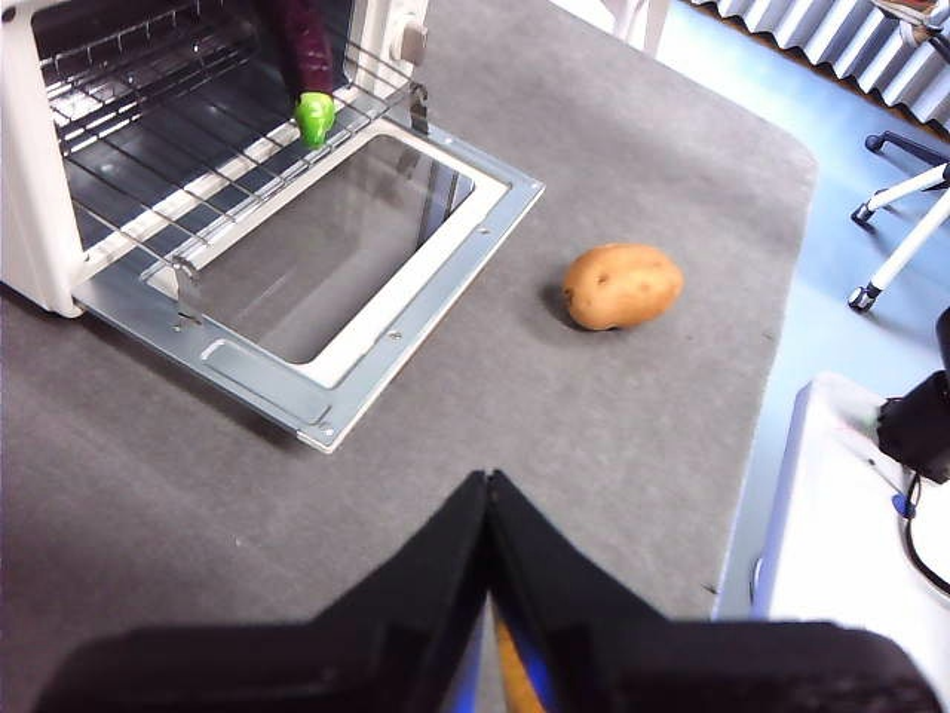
**Question:** How wide is the brownish-orange potato from the gripper's point of view?
(1) 0.190 m (2) 0.060 m (3) 0.129 m (4) 0.088 m
**Answer:** 2

**Question:** Checking: how far is the oven from my camera right now?
(1) 1.004 m (2) 0.464 m
**Answer:** 2

**Question:** Work out how far the brownish-orange potato is from the camera's viewpoint.
(1) 0.312 m (2) 0.477 m
**Answer:** 2

**Question:** How long does the brownish-orange potato measure from end to end?
(1) 0.357 m (2) 0.178 m (3) 0.717 m (4) 0.089 m
**Answer:** 4

